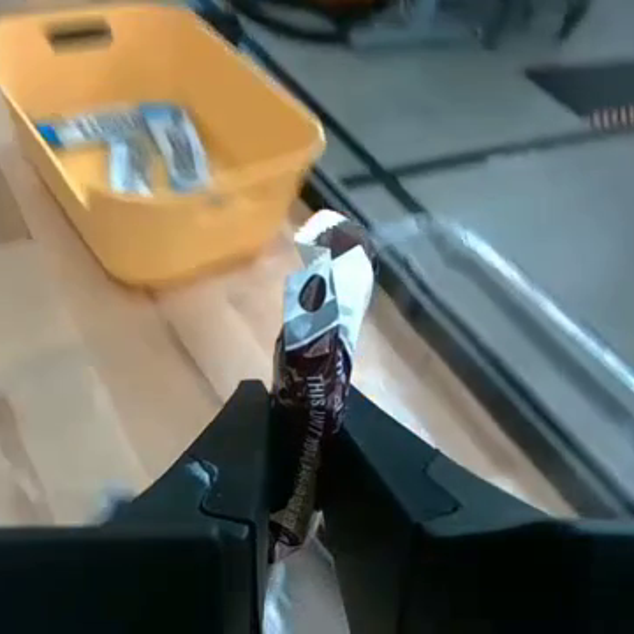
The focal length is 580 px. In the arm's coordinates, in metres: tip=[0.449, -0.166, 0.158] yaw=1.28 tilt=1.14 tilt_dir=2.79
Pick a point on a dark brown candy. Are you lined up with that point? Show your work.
Dark brown candy: at (309, 377)
Where the gripper would land if lowered straight down: (307, 412)
Error right in the picture ≈ -0.006 m
Error up in the picture ≈ -0.009 m, after correcting for the viewing angle (in raw pixels, the point is above the landing spot)
Picture right, in the arm's axes = (cos(yaw), sin(yaw)) = (cos(1.28), sin(1.28)) = (0.287, 0.958)
Picture up, in the arm's axes = (-sin(yaw), cos(yaw)) = (-0.958, 0.287)
Move = error right × picture right + error up × picture up = -0.006 × (0.287, 0.958) + (-0.009) × (-0.958, 0.287) = (0.007, -0.008) m
Target = tip + move = (0.449, -0.166) + (0.007, -0.008) = (0.456, -0.174) m
Distance to move = √(0.007² + (-0.008)²) = 0.011 m
Lined up (within 0.02 m)? 0.011 < 0.02, so yes
